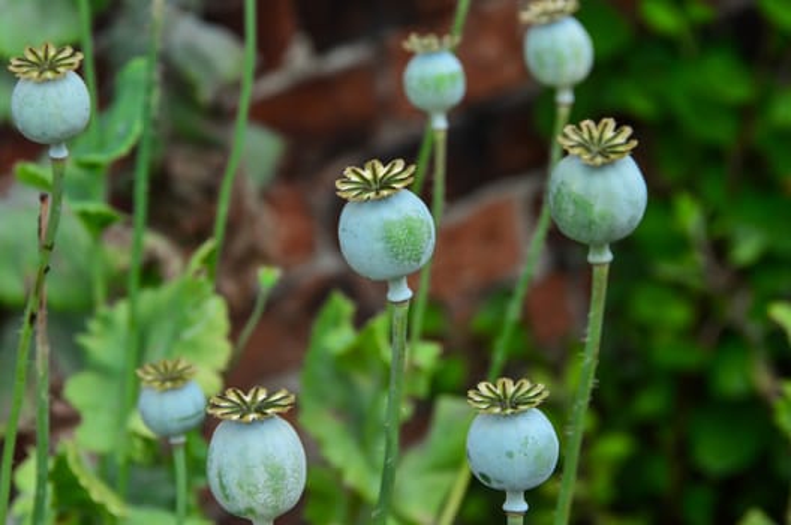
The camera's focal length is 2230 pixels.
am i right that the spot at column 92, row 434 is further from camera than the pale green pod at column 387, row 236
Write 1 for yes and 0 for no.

1

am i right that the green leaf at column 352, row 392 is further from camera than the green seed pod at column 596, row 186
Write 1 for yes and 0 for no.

1

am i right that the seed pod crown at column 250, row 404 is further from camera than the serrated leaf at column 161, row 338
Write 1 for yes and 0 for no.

0

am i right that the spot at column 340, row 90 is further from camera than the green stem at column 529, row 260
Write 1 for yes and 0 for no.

1

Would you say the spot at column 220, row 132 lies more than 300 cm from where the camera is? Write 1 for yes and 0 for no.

0

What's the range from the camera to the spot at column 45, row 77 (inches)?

The camera is 37 in from the spot at column 45, row 77.

